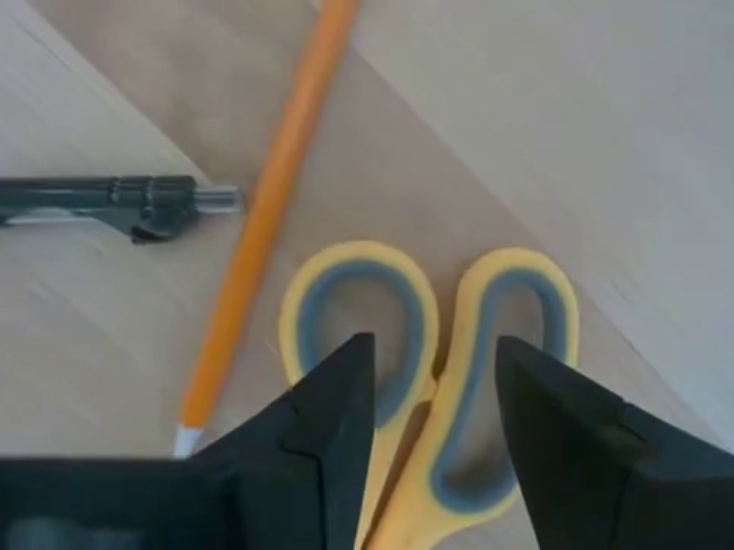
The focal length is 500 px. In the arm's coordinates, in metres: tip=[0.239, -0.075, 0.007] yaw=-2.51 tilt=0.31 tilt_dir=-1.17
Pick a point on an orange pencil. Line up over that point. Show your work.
Orange pencil: at (331, 37)
Spot straight below the gripper: (428, 347)
Offset right in the image ~ -0.023 m
Offset up in the image ~ 0.073 m
Image right, in the arm's axes = (cos(yaw), sin(yaw)) = (cos(-2.51), sin(-2.51)) = (-0.807, -0.590)
Image up, in the arm's axes = (-sin(yaw), cos(yaw)) = (0.590, -0.807)
Move = offset right * image right + offset up * image up = -0.023 * (-0.807, -0.590) + 0.073 * (0.590, -0.807) = (0.062, -0.045) m
New position = tip + move = (0.239, -0.075) + (0.062, -0.045) = (0.301, -0.120) m
Length of the move = sqrt(0.062**2 + (-0.045)**2) = 0.077 m
Lined up before the move (within 0.02 m)? 0.077 >= 0.02, so no
